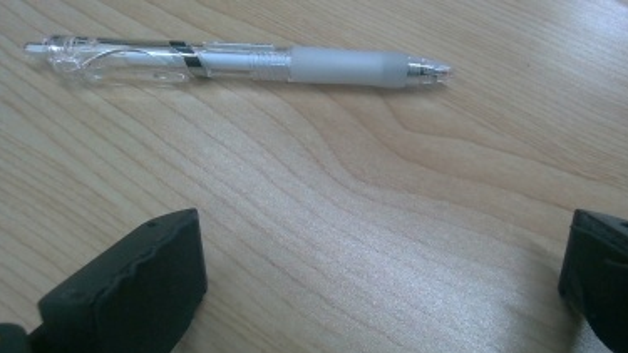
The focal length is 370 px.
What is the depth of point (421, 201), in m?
0.108
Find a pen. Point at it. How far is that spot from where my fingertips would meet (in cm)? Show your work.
Where the fingertips would meet: pixel (378, 221), depth ≈ 11.2 cm
Pen: pixel (89, 59), depth ≈ 12.5 cm
Forward = object depth - fingertip depth = 12.5 - 11.2 = 1.3 cm
Right of the fingertips ≈ -9.9 cm
Down from the fingertips ≈ -5.5 cm
Distance = √(forward² + right² + down²) = √(1.3² + (-9.9)² + (-5.5)²) = 11.4 cm
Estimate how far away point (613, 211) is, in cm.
10.7
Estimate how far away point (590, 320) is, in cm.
7.6
